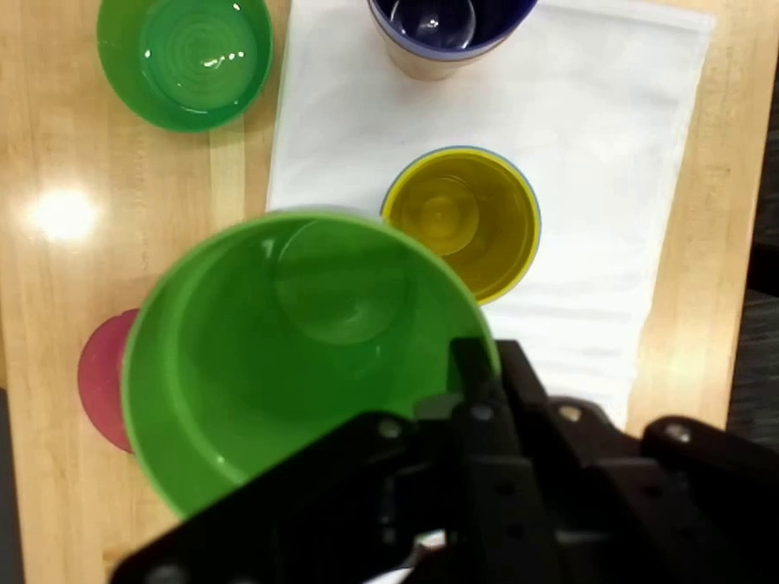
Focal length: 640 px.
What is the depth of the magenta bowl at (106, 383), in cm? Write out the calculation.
Physical span ≈ 9.4 cm
Edge pixels: (103, 435), (108, 319)
Apparent span = √((108 − 103)² + (435 − 319)²) = 116 px
Distance from the camera = focal length × physical span / apparent span = 640 × 9.4 / 116 = 51.9 cm
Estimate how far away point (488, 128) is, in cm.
49.0
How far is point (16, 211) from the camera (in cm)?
51.8
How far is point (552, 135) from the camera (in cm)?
49.0
